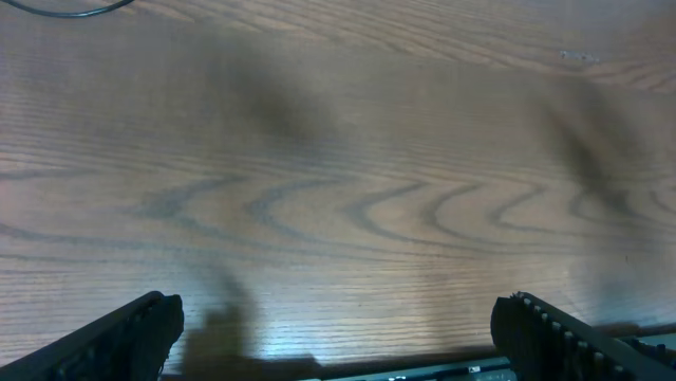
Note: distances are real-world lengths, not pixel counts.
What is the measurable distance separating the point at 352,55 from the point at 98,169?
31.4cm

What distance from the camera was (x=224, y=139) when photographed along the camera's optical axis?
374 millimetres

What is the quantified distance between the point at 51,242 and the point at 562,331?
0.395 m

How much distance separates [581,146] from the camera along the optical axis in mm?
520

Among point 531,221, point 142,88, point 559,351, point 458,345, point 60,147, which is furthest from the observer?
point 531,221

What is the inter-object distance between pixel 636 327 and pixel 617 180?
21.4cm

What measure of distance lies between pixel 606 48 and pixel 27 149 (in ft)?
2.702

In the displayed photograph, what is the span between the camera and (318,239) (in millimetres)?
381

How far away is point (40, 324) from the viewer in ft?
0.978

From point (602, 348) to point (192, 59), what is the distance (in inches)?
16.62

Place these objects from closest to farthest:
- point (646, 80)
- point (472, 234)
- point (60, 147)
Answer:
point (60, 147)
point (472, 234)
point (646, 80)

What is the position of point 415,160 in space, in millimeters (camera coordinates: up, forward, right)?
(39, 435, 95)

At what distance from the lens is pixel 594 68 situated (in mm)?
564

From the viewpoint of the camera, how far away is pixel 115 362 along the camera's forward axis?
6.6 cm

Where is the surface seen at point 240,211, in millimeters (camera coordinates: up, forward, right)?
(-21, 364, -106)

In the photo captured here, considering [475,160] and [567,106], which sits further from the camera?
[567,106]

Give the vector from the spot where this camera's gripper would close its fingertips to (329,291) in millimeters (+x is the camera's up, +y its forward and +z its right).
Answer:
(-75, 277, -11)

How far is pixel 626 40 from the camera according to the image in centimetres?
60.2

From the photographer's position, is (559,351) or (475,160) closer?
(559,351)

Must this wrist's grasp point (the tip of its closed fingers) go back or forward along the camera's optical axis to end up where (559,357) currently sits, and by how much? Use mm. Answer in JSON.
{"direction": "back", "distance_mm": 28}

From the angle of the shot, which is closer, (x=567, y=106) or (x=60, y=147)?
(x=60, y=147)

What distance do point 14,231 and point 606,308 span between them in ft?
2.282

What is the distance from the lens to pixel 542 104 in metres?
0.515

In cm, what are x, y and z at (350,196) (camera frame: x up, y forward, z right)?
(-0.6, 40.1, 1.1)

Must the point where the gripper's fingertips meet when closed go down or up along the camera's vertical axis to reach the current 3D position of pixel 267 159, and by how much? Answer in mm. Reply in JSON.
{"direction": "up", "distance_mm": 69}

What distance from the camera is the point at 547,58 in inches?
21.17

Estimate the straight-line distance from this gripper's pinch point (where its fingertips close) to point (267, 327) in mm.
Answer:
284
